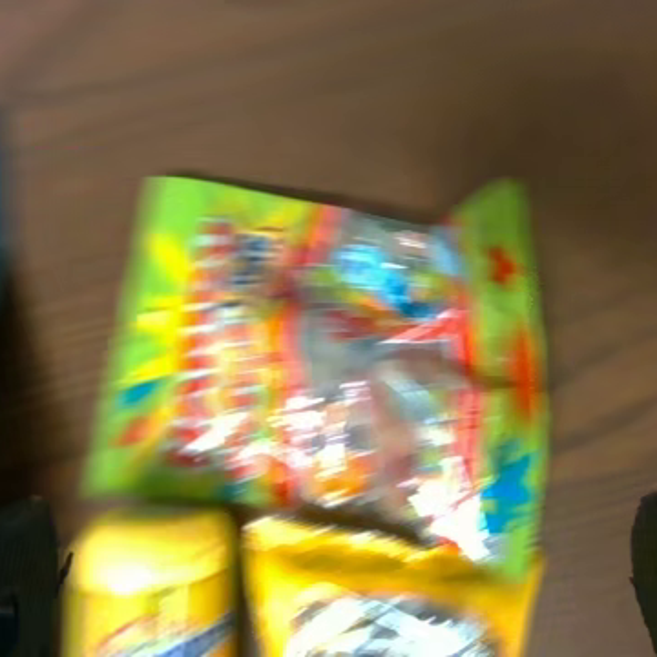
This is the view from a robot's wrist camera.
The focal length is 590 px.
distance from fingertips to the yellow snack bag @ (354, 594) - 13.9 centimeters
